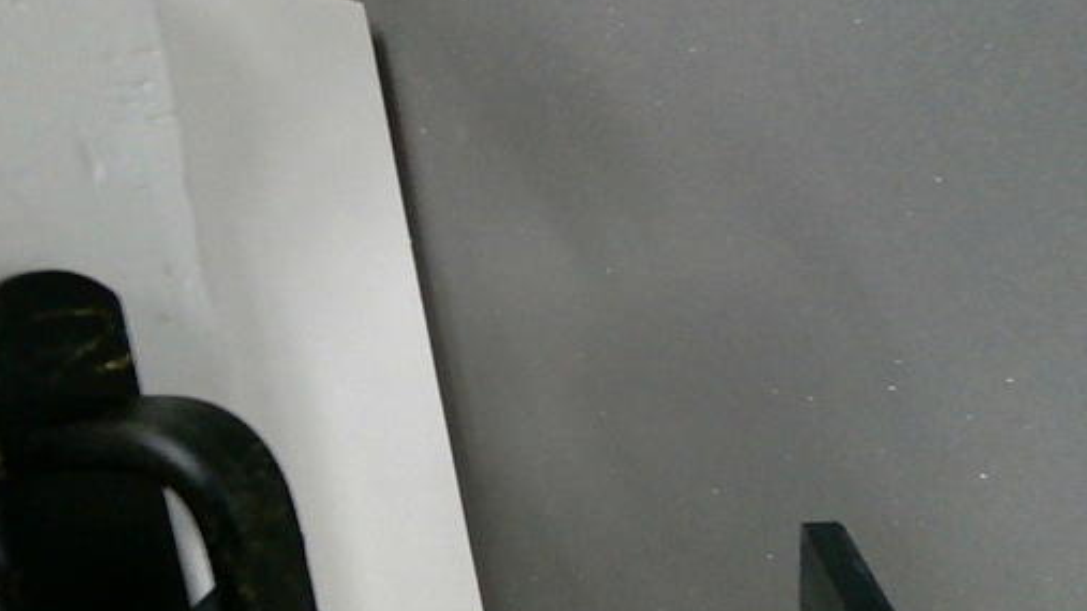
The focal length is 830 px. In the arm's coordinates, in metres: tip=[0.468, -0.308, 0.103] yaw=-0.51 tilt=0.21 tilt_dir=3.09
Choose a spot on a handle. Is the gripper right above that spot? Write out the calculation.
Handle: pixel (245, 539)
Spot straight below the gripper: (646, 392)
Error right in the image ≈ -0.037 m
Error up in the image ≈ 0.030 m (measured parallel to the ground, though from here the point appears below the landing spot)
Image right, in the arm's axes = (cos(yaw), sin(yaw)) = (cos(-0.51), sin(-0.51)) = (0.873, -0.488)
Image up, in the arm's axes = (-sin(yaw), cos(yaw)) = (0.488, 0.873)
Move = error right × image right + error up × image up = -0.037 × (0.873, -0.488) + 0.030 × (0.488, 0.873) = (-0.018, 0.044) m
Target = tip + move = (0.468, -0.308) + (-0.018, 0.044) = (0.450, -0.264) m
Length of the move = √((-0.018)² + 0.044²) = 0.048 m
Lined up (within 0.02 m)? 0.048 ≥ 0.02, so no
